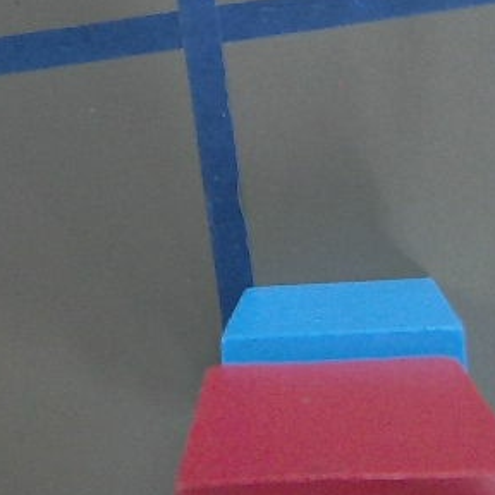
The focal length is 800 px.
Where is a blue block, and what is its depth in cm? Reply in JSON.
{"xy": [399, 317], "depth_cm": 17.5}
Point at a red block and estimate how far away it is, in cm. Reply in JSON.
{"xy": [384, 458], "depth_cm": 12.3}
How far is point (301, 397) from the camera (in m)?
0.143
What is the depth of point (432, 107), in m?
0.210
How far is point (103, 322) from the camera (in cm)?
21.8
